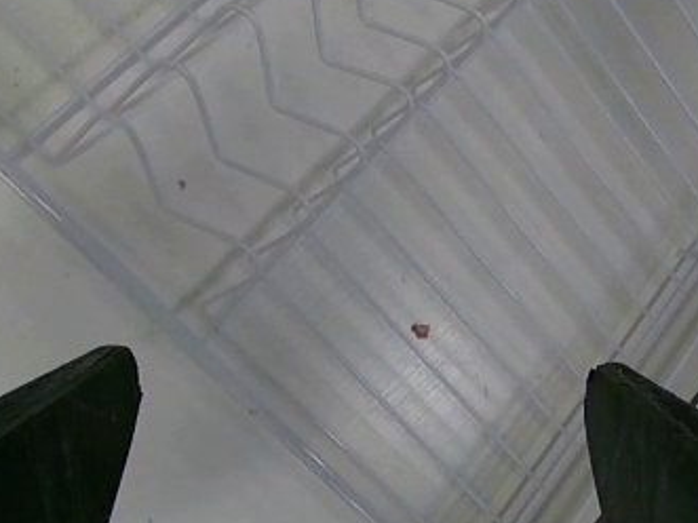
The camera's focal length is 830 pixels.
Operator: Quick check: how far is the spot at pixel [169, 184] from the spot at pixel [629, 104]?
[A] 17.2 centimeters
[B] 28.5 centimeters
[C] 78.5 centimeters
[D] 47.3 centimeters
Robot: B
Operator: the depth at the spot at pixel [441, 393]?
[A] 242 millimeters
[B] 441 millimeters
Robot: B
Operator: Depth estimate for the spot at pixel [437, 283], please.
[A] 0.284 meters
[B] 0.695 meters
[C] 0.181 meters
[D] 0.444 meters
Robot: D
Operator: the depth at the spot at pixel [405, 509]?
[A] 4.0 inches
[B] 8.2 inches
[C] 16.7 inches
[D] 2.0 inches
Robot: C
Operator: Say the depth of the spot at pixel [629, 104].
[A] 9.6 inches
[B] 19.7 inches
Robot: B
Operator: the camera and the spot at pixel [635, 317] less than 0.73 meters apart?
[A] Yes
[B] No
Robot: A
